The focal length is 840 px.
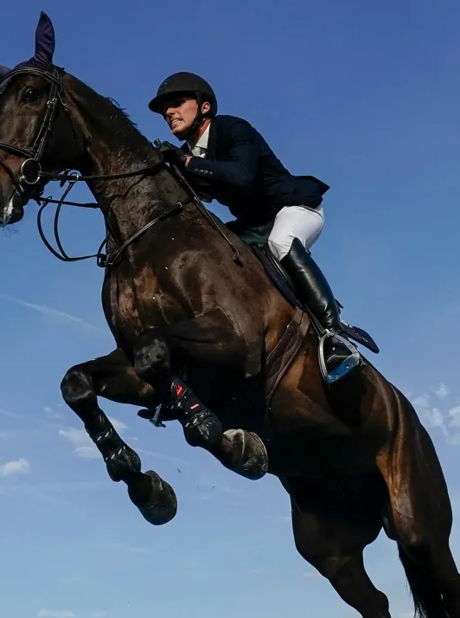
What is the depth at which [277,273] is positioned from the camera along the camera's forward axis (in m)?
5.04

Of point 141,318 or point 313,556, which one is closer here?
point 141,318

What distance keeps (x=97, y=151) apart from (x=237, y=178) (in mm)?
854

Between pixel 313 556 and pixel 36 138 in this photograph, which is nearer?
pixel 36 138

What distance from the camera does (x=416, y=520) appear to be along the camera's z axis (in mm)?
5201

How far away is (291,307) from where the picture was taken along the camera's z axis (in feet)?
16.5

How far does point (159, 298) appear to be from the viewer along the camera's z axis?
15.1 ft

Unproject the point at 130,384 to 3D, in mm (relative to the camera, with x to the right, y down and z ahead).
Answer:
(-559, 427, 4704)

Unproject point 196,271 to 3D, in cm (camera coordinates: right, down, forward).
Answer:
(-18, -21, 462)

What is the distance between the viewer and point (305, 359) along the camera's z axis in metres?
4.92

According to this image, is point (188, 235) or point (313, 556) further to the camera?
point (313, 556)

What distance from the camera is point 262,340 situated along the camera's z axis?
4739 mm

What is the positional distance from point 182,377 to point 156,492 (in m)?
0.70

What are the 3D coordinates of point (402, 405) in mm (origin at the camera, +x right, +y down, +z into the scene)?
(1126, 630, 5472)

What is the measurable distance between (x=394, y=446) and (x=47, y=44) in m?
3.25

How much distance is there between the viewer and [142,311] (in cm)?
461

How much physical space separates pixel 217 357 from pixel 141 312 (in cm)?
51

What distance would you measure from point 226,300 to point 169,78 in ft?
4.96

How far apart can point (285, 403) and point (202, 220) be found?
117 cm

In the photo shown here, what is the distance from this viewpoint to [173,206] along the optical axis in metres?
4.88

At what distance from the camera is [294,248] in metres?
5.07
